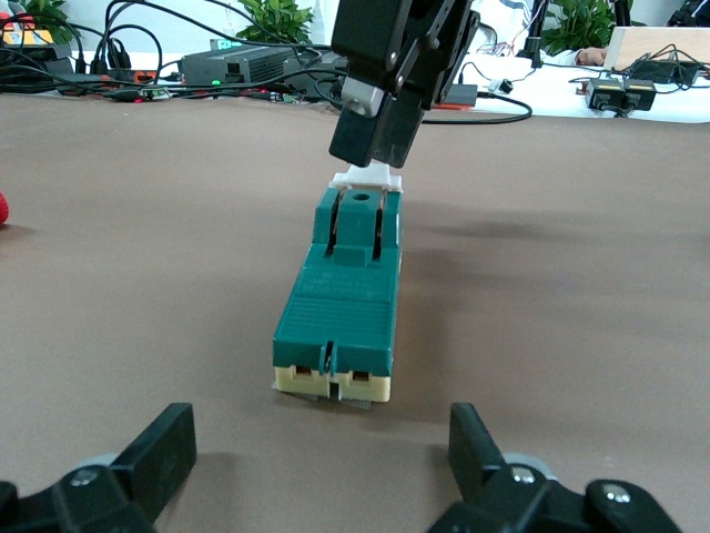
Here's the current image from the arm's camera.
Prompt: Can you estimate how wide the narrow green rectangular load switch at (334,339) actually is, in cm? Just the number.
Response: 4

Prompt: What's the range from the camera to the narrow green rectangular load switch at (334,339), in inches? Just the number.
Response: 6

